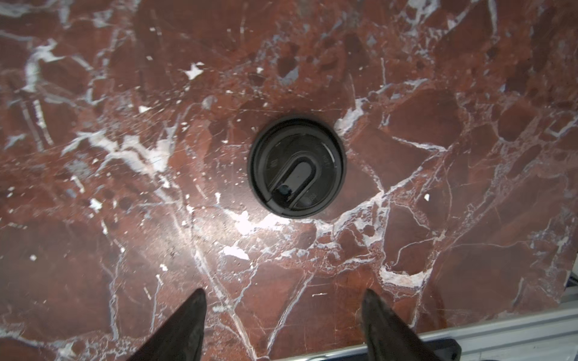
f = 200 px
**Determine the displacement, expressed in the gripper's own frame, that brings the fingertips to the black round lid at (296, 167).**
1.0 cm to the right; 2.1 cm up; 9.6 cm forward

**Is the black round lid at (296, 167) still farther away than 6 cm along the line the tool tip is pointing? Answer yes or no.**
yes

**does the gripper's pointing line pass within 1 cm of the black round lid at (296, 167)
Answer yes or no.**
no

